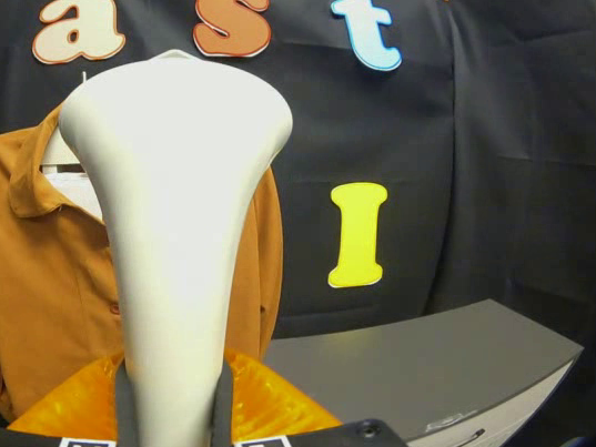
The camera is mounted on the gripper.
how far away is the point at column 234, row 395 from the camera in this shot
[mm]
Approximately 104 millimeters
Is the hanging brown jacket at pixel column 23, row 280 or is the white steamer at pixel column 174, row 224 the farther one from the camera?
The hanging brown jacket
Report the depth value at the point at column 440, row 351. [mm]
Approximately 520 millimeters
